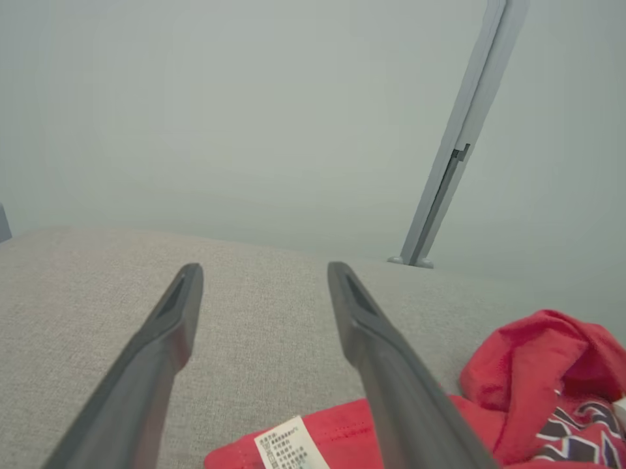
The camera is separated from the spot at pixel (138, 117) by 59.2 centimetres.
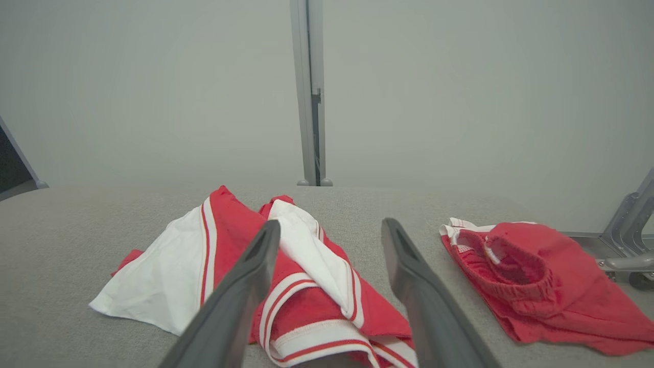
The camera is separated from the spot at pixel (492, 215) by 38.5 centimetres.
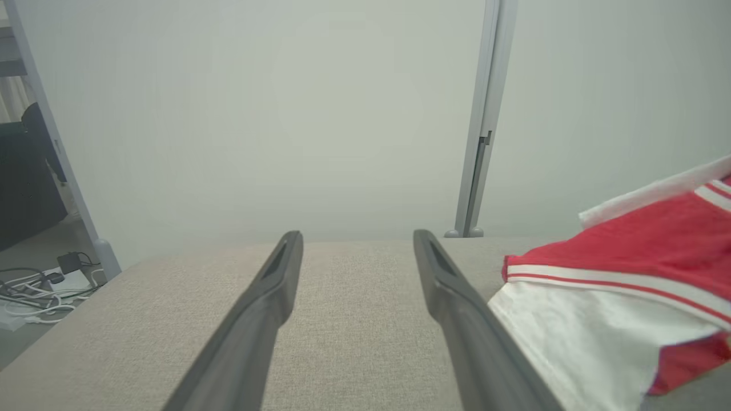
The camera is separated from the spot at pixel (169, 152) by 63.2 centimetres.
